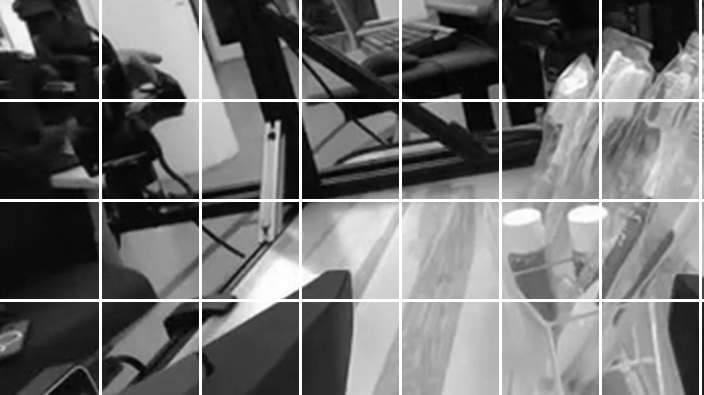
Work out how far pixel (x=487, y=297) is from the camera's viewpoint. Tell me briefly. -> Measured from the camera, pixel (x=487, y=297) is 49.1 centimetres away.
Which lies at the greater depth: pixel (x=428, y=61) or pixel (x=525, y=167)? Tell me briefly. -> Of pixel (x=428, y=61) and pixel (x=525, y=167), the one sitting further away is pixel (x=428, y=61).
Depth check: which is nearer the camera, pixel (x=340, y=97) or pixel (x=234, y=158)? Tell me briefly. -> In the depth comparison of pixel (x=340, y=97) and pixel (x=234, y=158), the closer one is pixel (x=340, y=97).
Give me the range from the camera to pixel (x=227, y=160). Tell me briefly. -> From where the picture was taken, pixel (x=227, y=160) is about 483.0 centimetres away.
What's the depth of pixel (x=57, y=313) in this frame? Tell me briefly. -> The distance from the camera to pixel (x=57, y=313) is 154.0 centimetres.
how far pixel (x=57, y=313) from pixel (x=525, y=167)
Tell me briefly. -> Pixel (x=57, y=313) and pixel (x=525, y=167) are 119.4 centimetres apart.
